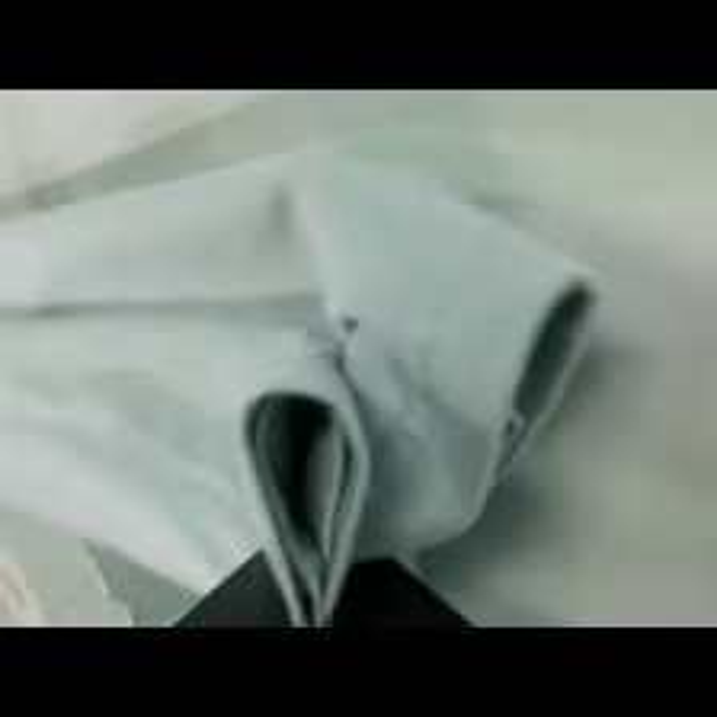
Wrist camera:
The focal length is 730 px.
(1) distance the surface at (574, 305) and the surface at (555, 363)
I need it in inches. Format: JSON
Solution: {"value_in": 0.6}
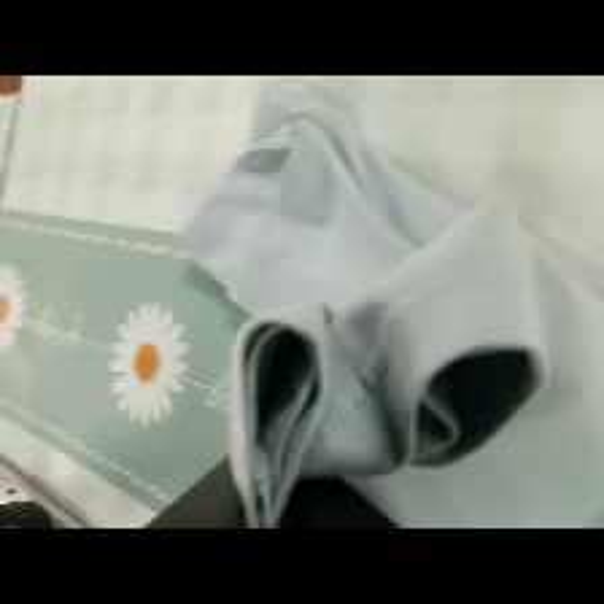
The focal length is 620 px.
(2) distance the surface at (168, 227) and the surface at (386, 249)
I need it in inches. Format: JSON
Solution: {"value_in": 10.4}
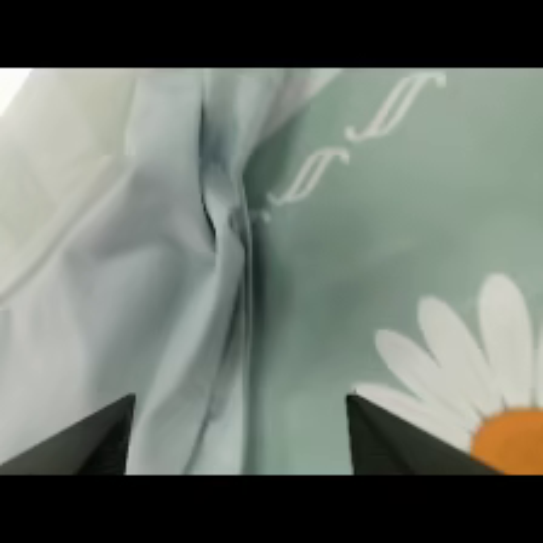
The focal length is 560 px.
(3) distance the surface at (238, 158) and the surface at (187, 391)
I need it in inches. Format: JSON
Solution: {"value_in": 4.3}
